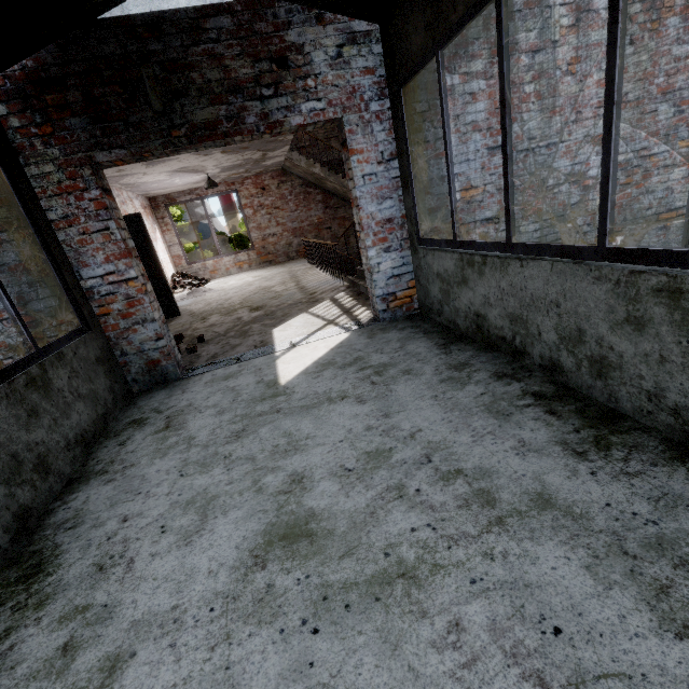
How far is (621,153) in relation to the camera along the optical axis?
4313 millimetres

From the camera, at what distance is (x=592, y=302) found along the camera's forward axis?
1905 millimetres

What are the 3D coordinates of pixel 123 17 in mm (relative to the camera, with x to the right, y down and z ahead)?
(-1837, -2716, 2872)

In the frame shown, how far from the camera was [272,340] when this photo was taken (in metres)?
4.49

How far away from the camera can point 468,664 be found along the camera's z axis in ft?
3.46

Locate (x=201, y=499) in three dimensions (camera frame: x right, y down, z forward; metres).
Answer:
(-0.83, 0.90, 1.99)

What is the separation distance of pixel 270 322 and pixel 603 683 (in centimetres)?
492

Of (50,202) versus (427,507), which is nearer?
(427,507)

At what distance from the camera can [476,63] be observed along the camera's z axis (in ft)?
11.8

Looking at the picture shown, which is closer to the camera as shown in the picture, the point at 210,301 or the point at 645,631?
the point at 645,631

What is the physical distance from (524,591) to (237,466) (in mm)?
1651

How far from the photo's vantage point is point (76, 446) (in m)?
2.65

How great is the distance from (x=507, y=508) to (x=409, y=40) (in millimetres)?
3547

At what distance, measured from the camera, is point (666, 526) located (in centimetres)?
130

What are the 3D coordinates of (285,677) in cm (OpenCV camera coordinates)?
(-19, 108, 112)

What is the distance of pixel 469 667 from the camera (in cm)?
105

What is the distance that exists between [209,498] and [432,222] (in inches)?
140

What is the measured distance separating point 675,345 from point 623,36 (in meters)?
1.34

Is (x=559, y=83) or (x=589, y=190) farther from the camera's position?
(x=589, y=190)

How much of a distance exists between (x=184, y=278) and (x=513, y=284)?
463 inches

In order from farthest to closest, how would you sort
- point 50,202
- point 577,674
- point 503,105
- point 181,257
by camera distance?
1. point 181,257
2. point 50,202
3. point 503,105
4. point 577,674

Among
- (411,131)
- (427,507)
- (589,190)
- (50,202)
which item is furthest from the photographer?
(589,190)

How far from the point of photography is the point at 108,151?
3.12 m
